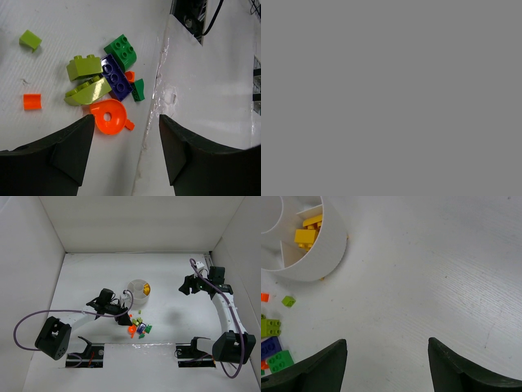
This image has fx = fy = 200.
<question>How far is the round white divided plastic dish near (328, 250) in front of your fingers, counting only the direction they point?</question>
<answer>18.6 centimetres.</answer>
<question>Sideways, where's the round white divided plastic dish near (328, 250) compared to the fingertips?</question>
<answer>9.3 centimetres left.</answer>
